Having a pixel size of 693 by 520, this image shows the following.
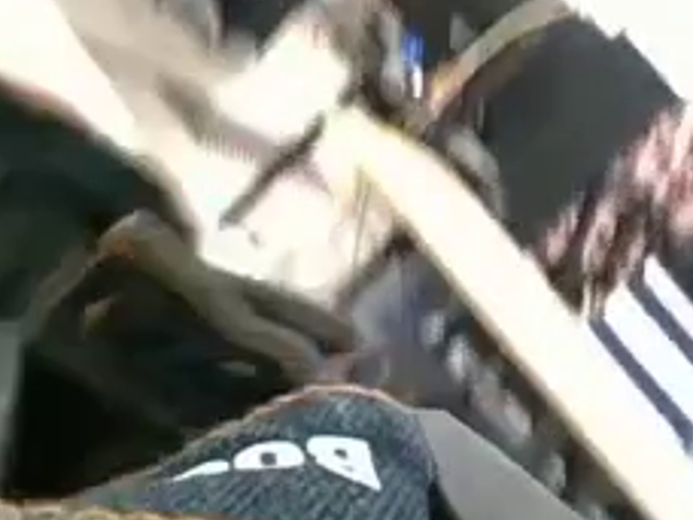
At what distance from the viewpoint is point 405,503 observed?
0.269 feet

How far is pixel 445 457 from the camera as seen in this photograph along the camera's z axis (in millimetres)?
91

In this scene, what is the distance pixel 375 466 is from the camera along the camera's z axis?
3.44 inches

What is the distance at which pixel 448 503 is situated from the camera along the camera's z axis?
0.082m
